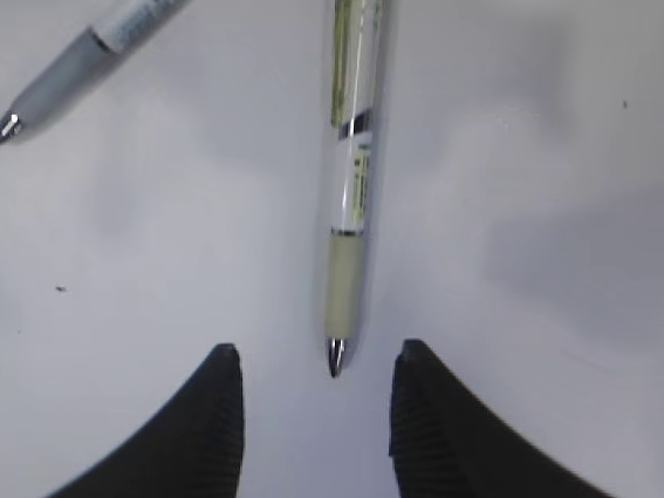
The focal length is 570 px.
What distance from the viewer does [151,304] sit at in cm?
22.1

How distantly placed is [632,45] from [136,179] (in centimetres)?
17.7

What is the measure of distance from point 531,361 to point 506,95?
0.10m

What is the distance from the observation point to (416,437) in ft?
0.33

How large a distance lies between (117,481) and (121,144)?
16.1cm

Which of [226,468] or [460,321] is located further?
[460,321]

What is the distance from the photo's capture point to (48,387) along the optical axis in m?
0.23

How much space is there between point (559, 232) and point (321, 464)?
0.13 meters

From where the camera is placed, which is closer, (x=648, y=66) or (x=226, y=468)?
(x=226, y=468)

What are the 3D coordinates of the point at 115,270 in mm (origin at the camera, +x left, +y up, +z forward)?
(83, -8, 219)

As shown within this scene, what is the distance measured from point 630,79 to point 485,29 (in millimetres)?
51

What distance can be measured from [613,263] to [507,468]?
156mm

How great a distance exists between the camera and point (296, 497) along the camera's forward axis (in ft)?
0.77

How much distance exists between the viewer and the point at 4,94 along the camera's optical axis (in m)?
0.21

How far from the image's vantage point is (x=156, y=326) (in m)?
0.22

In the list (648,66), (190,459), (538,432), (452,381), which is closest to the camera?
(190,459)

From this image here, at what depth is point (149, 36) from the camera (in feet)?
0.65

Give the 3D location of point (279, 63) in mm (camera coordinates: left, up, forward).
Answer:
(18, 64, 198)

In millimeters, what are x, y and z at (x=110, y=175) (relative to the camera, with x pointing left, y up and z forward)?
(82, 27, 210)

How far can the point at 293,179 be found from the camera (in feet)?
0.68

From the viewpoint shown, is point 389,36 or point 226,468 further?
point 389,36

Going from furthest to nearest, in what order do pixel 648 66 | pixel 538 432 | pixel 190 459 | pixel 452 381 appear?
pixel 538 432 → pixel 648 66 → pixel 452 381 → pixel 190 459

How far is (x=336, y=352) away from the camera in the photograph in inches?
8.31
